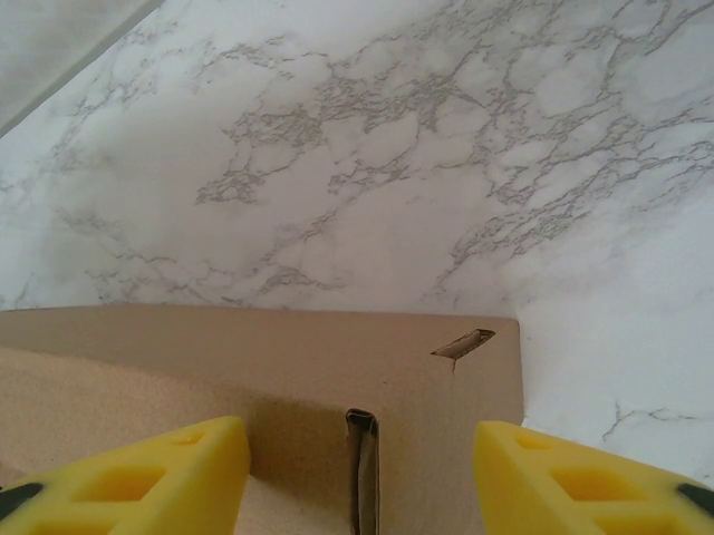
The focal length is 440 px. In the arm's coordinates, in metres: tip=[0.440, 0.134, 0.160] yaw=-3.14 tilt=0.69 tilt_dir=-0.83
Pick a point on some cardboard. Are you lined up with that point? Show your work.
Cardboard: at (360, 407)
Spot straight below the gripper: (359, 440)
Offset right in the image ≈ 0.006 m
Offset up in the image ≈ 0.010 m
Image right, in the arm's axes = (cos(yaw), sin(yaw)) = (cos(-3.14), sin(-3.14)) = (-1.000, -0.002)
Image up, in the arm's axes = (-sin(yaw), cos(yaw)) = (0.002, -1.000)
Move = offset right × image right + offset up × image up = 0.006 × (-1.000, -0.002) + 0.010 × (0.002, -1.000) = (-0.006, -0.010) m
Goal = tip + move = (0.440, 0.134) + (-0.006, -0.010) = (0.434, 0.124) m
Length of the move = √((-0.006)² + (-0.010)²) = 0.012 m
Lined up (within 0.02 m)? 0.012 < 0.02, so yes
